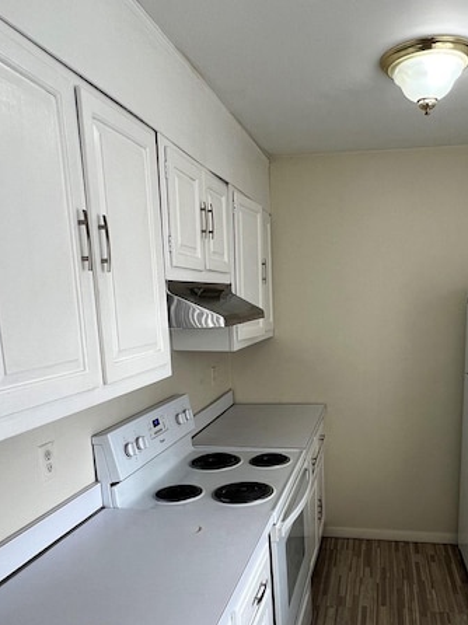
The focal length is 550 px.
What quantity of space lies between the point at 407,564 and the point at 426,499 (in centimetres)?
46

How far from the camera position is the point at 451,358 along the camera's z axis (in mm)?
3313

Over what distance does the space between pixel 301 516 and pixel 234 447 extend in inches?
20.3

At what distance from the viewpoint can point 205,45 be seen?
6.80 feet

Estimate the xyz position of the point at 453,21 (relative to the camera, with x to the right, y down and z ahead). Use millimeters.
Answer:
(696, -889, 1839)

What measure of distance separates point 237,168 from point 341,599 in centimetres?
232

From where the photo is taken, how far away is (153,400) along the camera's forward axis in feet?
8.16

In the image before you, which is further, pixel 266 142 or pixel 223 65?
pixel 266 142

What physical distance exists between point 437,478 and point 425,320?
1033mm

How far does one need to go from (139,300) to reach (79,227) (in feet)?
1.10

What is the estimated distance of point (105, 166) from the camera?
155 cm

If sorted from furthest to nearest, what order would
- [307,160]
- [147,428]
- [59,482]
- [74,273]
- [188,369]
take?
[307,160] > [188,369] > [147,428] > [59,482] > [74,273]

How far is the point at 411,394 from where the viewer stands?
3398 mm

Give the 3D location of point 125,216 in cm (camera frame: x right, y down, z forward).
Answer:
(-29, -25, 164)

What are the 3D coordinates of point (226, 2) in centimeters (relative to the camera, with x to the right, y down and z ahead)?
(-1, -87, 178)

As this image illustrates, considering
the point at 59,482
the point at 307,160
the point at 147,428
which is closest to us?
the point at 59,482

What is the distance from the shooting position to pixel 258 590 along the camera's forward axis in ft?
5.26

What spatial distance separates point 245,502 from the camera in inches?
76.8

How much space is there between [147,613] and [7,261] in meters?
0.84

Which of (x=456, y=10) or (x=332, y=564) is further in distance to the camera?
(x=332, y=564)

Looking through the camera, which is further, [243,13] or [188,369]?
[188,369]

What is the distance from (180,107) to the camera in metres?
2.13

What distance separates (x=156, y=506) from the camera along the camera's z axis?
1.97 metres
